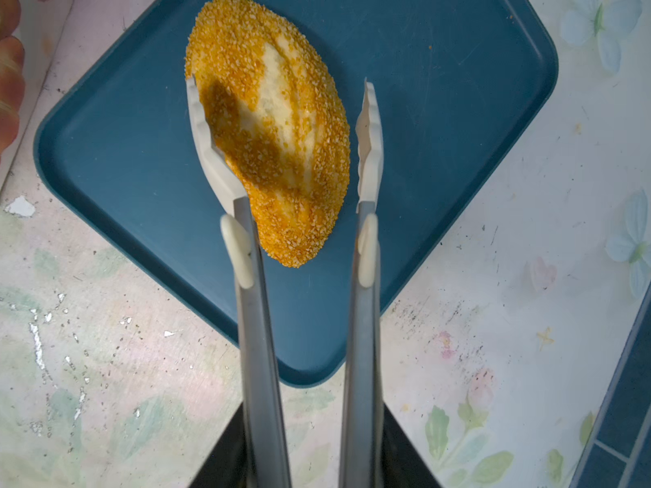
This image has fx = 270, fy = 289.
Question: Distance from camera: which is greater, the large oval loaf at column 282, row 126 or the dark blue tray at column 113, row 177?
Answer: The dark blue tray.

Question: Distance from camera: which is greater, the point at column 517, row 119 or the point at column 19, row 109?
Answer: The point at column 517, row 119.

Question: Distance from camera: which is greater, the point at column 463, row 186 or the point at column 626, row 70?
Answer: The point at column 626, row 70.

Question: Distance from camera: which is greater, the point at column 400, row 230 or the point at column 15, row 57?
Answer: The point at column 400, row 230.

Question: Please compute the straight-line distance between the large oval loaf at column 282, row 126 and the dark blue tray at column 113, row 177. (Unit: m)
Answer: About 0.132 meters.

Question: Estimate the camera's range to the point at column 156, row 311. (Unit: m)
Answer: About 0.204 meters.

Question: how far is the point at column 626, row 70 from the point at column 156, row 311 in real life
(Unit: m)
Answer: About 0.521 meters.

